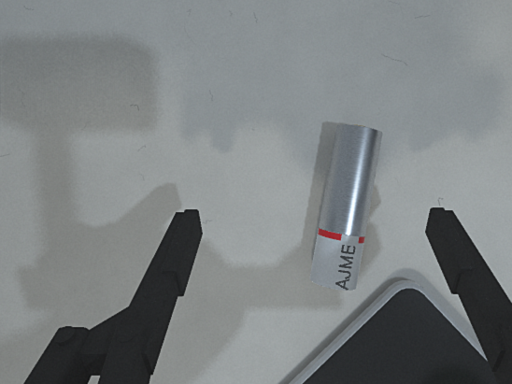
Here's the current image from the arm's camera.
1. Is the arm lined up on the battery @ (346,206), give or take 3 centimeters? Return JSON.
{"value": true}
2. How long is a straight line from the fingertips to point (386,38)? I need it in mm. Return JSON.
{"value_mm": 101}
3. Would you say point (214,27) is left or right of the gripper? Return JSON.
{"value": "left"}
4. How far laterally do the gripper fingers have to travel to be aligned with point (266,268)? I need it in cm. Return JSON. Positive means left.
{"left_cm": 2.1}
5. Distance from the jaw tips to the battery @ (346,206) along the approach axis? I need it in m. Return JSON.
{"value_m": 0.020}
